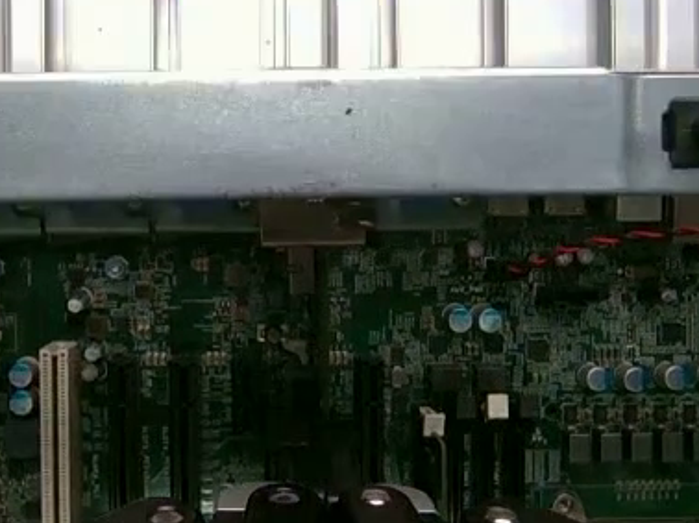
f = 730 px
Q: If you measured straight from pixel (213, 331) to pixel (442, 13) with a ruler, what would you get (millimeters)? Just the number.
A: 140
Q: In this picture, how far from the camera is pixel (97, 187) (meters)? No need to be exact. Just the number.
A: 0.09
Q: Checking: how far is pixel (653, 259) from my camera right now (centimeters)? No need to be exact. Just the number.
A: 26
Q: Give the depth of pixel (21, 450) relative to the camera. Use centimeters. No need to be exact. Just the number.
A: 23
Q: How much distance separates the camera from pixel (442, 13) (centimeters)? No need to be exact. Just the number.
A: 26
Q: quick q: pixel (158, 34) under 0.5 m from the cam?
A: yep
